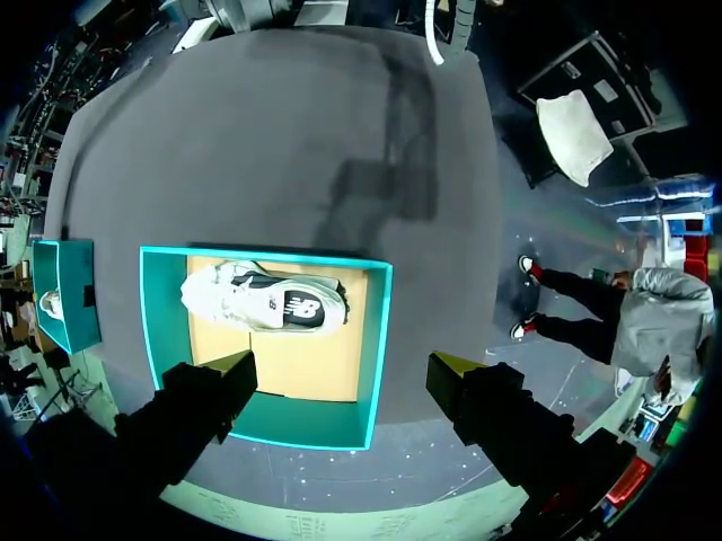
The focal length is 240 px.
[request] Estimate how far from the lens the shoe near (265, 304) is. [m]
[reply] 0.320 m.
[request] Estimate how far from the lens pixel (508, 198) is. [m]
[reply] 1.174 m.
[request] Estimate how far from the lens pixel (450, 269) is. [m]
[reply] 0.436 m.
